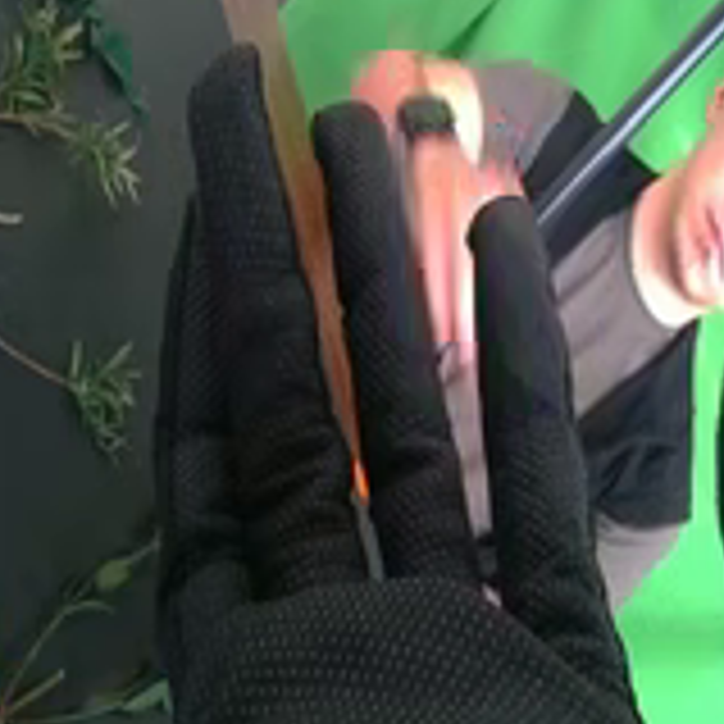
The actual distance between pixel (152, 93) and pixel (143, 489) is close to 17.2 cm.
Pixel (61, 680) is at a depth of 18.5 cm.
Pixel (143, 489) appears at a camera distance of 24.0 cm.
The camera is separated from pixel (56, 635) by 18.8 cm.
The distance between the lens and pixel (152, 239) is 29.7 cm.
